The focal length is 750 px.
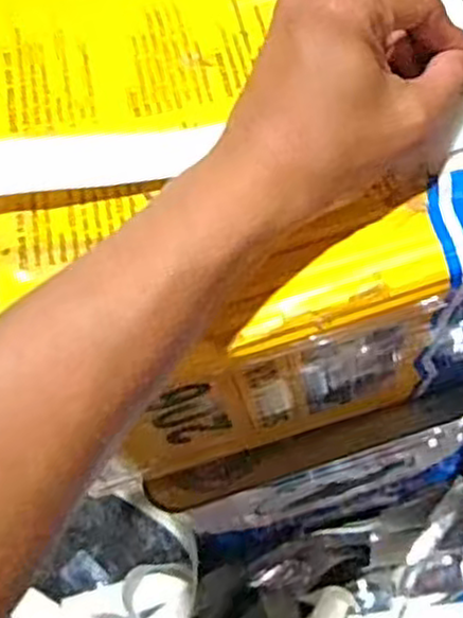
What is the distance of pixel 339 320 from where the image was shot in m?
0.31

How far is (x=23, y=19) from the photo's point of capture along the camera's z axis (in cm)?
37.1

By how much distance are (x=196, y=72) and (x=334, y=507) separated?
0.42 metres

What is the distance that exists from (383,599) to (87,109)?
50.8 cm

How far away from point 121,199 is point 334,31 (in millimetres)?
125

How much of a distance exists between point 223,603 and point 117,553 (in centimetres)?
11.4

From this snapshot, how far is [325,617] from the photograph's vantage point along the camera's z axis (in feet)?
2.18

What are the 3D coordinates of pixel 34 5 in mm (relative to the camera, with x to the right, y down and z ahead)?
(-100, -153, 375)

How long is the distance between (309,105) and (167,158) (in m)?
0.09

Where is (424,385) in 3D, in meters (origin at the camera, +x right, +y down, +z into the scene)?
(0.121, 0.047, 0.475)

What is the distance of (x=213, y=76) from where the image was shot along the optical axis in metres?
0.36

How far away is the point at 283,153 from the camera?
0.895ft

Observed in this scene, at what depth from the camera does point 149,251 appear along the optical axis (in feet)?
0.88

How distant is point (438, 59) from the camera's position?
29.5 cm

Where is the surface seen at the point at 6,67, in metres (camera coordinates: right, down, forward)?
(-0.107, -0.116, 0.361)

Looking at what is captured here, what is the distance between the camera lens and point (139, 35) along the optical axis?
1.222ft

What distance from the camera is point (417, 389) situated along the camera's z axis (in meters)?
0.48

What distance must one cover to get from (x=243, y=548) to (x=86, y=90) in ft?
1.59
